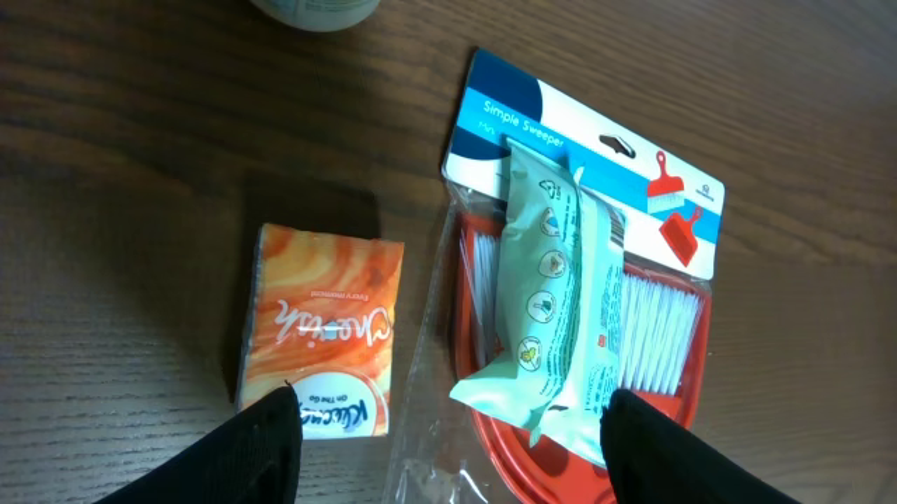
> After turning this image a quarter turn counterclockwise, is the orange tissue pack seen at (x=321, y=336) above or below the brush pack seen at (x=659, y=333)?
below
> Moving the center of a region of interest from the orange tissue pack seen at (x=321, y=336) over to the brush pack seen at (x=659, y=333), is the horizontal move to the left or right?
right
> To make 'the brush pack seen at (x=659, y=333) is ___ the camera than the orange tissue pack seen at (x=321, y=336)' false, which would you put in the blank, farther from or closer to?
closer to
